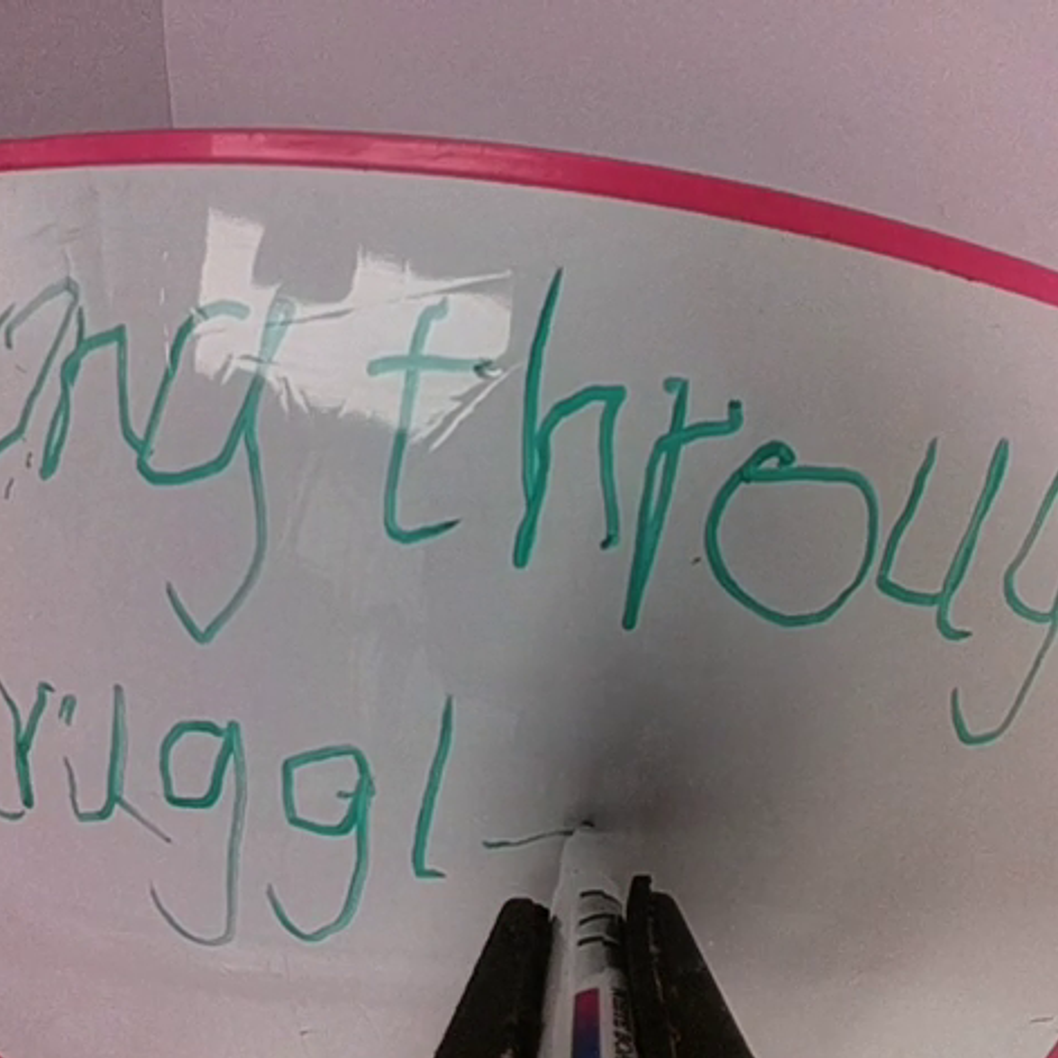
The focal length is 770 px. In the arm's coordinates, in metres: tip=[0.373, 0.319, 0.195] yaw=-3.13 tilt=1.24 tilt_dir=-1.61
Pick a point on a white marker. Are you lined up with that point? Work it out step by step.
White marker: pixel (596, 971)
Spot straight below the gripper: (601, 927)
Offset right in the picture: about -0.003 m
Offset up in the picture: about -0.010 m
Picture right, in the arm's axes = (cos(yaw), sin(yaw)) = (cos(-3.13), sin(-3.13)) = (-1.000, -0.012)
Picture up, in the arm's axes = (-sin(yaw), cos(yaw)) = (0.012, -1.000)
Move = offset right * picture right + offset up * picture up = -0.003 * (-1.000, -0.012) + (-0.010) * (0.012, -1.000) = (0.003, 0.010) m
Target = tip + move = (0.373, 0.319) + (0.003, 0.010) = (0.376, 0.329) m
Length of the move = sqrt(0.003^2 + 0.010^2) = 0.010 m
Lined up (within 0.02 m)? 0.010 < 0.02, so yes
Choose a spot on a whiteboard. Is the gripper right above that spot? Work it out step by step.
Whiteboard: pixel (825, 764)
Spot straight below the gripper: (601, 927)
Offset right in the picture: about 0.046 m
Offset up in the picture: about 0.036 m
Picture right, in the arm's axes = (cos(yaw), sin(yaw)) = (cos(-3.13), sin(-3.13)) = (-1.000, -0.012)
Picture up, in the arm's axes = (-sin(yaw), cos(yaw)) = (0.012, -1.000)
Move = offset right * picture right + offset up * picture up = 0.046 * (-1.000, -0.012) + 0.036 * (0.012, -1.000) = (-0.046, -0.037) m
Target = tip + move = (0.373, 0.319) + (-0.046, -0.037) = (0.327, 0.282) m
Length of the move = sqrt((-0.046)^2 + (-0.037)^2) = 0.059 m
Lined up (within 0.02 m)? 0.059 >= 0.02, so no
